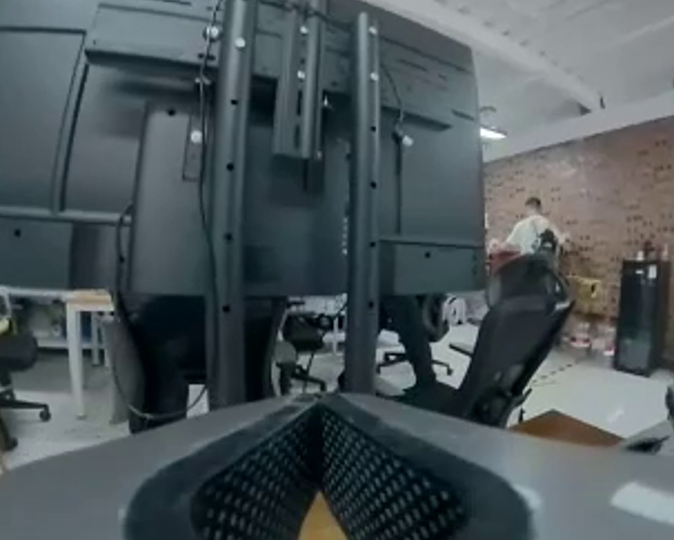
### What distance separates point (x=408, y=216) from the camera?
[A] 1.12 m
[B] 0.67 m
[B]

### What distance separates point (x=608, y=32) from the camera?
[A] 3.76 m
[B] 1.91 m
[C] 0.97 m
[B]

### What distance separates point (x=216, y=152) from the camera?
[A] 0.39 m
[B] 0.61 m
[C] 0.96 m
[A]

### What distance separates point (x=595, y=10) from the camera?
[A] 3.56 m
[B] 1.71 m
[C] 7.41 m
[B]

### What distance separates point (x=586, y=70) from the camera?
[A] 2.53 m
[B] 1.31 m
[A]

### What distance separates point (x=38, y=207) from the camera?
[A] 0.13 m
[B] 0.22 m
[C] 0.68 m
[D] 0.39 m
[D]

### Camera distance of point (x=490, y=96)?
[A] 1.93 m
[B] 3.17 m
[C] 5.20 m
[B]

### Determine the distance from point (x=595, y=10) to point (x=216, y=152).
[A] 3.03 m
[B] 5.71 m
[A]

